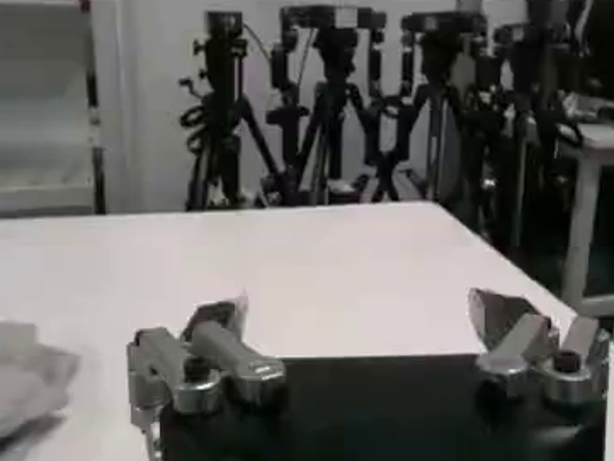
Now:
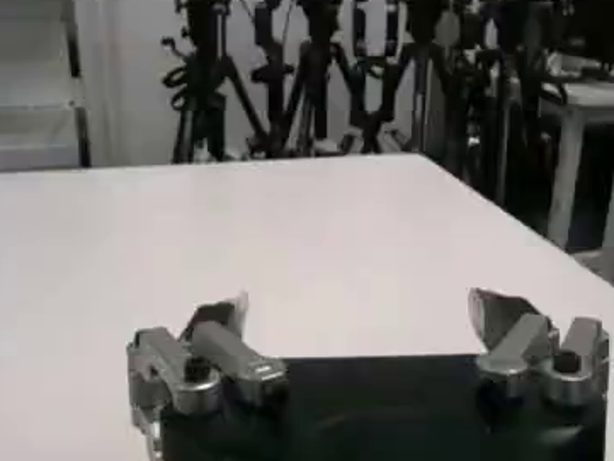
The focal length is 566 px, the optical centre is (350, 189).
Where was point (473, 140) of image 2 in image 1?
[488, 182]
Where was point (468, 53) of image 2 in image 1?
[483, 95]
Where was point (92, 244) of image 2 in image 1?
[100, 294]
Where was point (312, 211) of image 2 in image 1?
[323, 262]
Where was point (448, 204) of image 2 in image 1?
[462, 256]
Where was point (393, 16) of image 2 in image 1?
[409, 57]
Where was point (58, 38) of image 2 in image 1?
[78, 78]
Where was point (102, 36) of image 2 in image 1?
[122, 76]
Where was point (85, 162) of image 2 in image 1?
[100, 203]
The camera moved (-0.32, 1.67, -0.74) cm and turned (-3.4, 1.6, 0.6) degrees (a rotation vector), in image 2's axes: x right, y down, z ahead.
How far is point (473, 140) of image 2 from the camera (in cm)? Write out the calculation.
Same point in image 1: (488, 182)
Lens distortion: small
With the camera's turn undone = (488, 182) rotated by (3.4, -1.6, -0.6) degrees = (471, 147)
Parallax in y = 147 − 140 = 7 px, too small to triangulate
Depth by eye ≈ 133.3 cm
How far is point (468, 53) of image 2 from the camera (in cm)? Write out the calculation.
Same point in image 1: (483, 95)
Lens distortion: small
With the camera's turn undone = (483, 95) rotated by (3.4, -1.6, -0.6) degrees = (467, 59)
Parallax in y = 59 − 53 = 6 px, too small to triangulate
Depth by eye ≈ 141.0 cm
